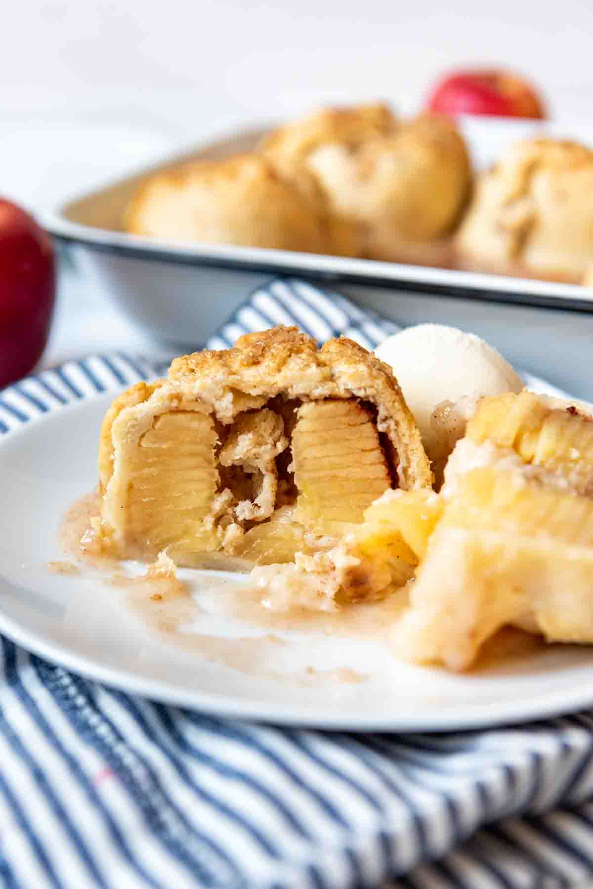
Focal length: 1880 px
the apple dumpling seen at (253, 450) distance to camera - 55 centimetres
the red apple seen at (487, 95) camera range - 111 centimetres
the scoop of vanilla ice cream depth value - 58 centimetres
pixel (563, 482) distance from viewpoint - 49 centimetres
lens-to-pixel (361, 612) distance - 52 centimetres
